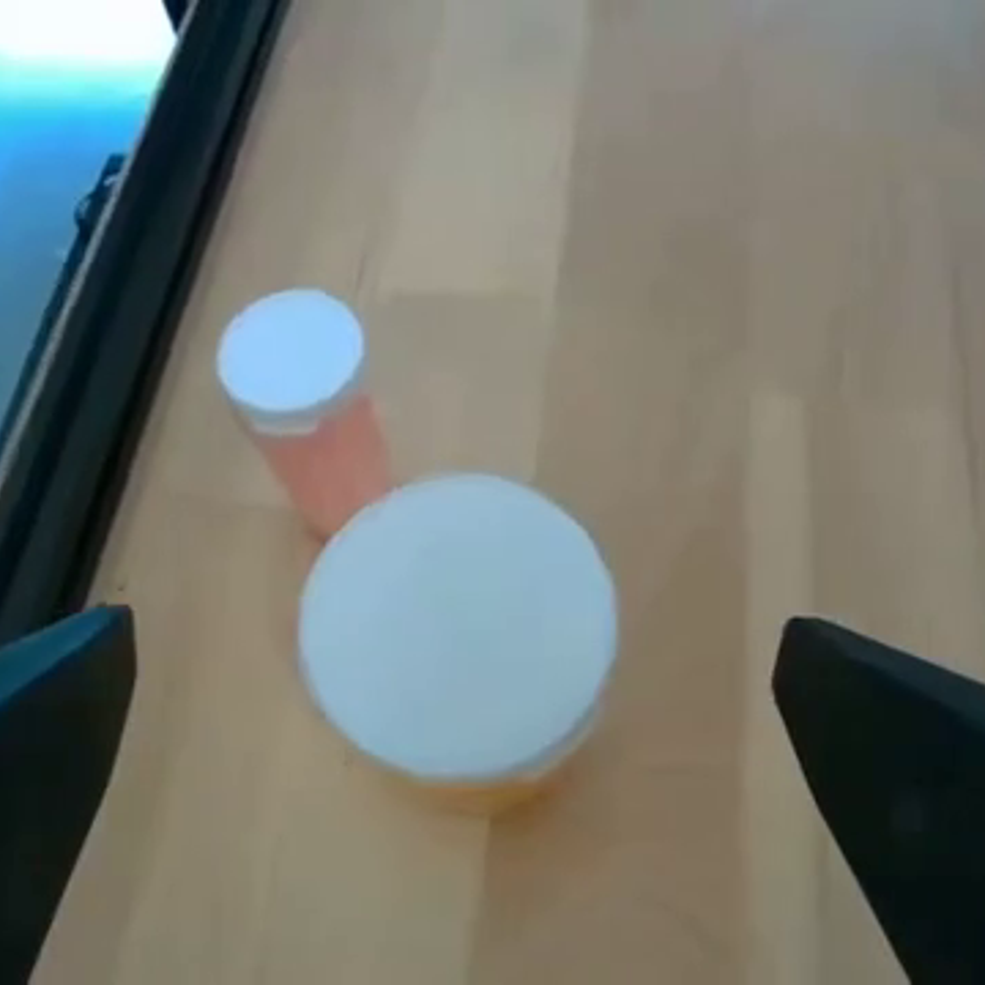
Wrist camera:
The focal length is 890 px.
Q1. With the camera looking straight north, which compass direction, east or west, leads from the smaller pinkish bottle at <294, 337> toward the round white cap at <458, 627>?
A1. East

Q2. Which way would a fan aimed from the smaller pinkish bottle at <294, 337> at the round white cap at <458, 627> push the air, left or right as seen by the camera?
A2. Right

